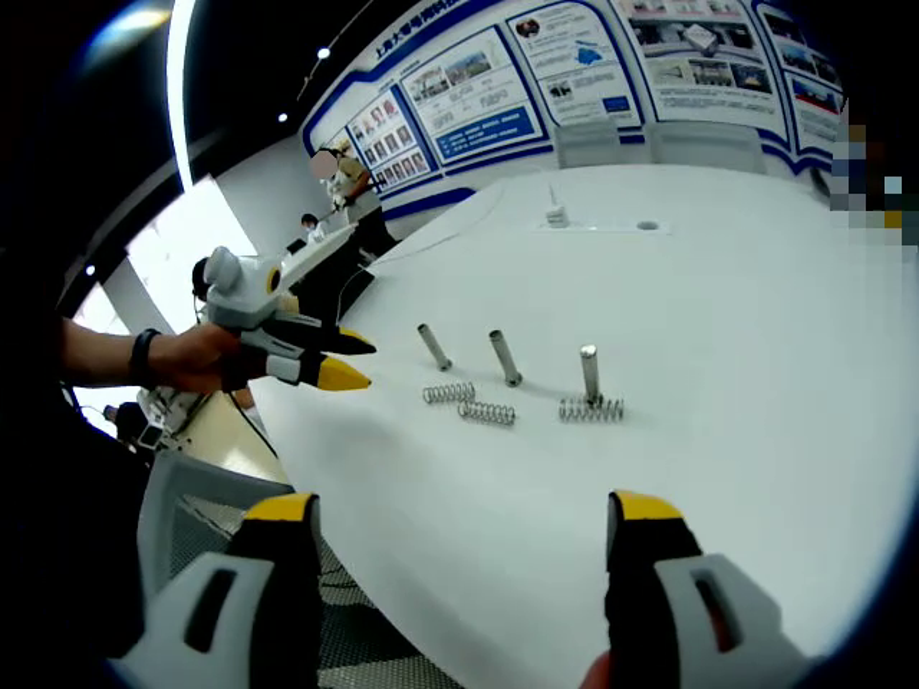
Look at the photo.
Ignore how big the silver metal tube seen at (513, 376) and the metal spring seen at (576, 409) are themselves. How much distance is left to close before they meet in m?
0.049
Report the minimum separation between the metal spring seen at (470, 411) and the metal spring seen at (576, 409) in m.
0.037
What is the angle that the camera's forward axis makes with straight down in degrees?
55
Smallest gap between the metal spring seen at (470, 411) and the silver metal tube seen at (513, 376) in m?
0.025
